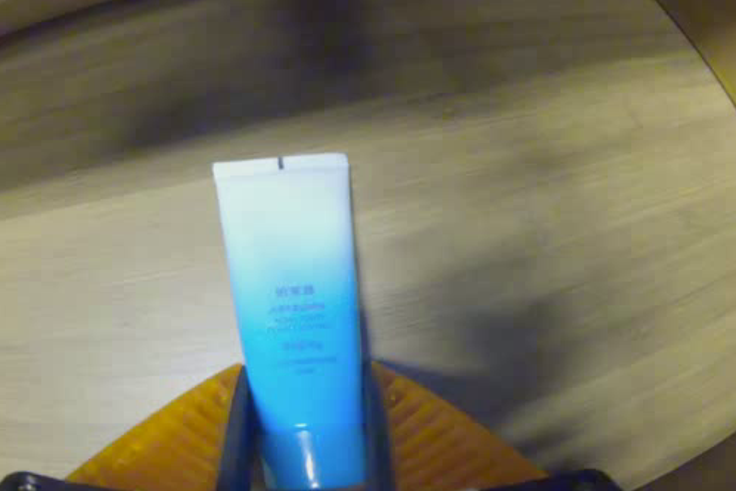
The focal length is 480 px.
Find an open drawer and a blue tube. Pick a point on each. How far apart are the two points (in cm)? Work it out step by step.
Open drawer: at (537, 131), depth ≈ 17.7 cm
Blue tube: at (289, 294), depth ≈ 13.0 cm
Difference across the image ≈ 11.3 cm
Depth difference = 17.7 - 13.0 = 4.7 cm
Distance = sqrt(difference across the image^2 + depth difference^2) = sqrt(11.3^2 + 4.7^2) = 12.2 cm
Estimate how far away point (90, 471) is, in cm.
7.6
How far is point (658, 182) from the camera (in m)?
0.163
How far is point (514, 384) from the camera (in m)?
0.140
